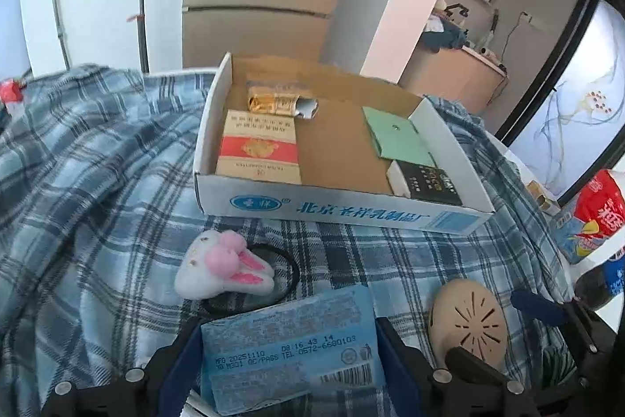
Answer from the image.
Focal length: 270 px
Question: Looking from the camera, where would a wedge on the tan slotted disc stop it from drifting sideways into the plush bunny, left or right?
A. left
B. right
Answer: A

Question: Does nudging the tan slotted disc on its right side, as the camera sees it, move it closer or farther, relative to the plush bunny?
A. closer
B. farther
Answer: A

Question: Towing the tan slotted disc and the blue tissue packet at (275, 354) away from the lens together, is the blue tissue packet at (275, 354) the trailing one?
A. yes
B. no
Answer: A

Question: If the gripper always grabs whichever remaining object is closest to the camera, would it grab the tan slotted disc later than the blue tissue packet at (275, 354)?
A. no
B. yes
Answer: B

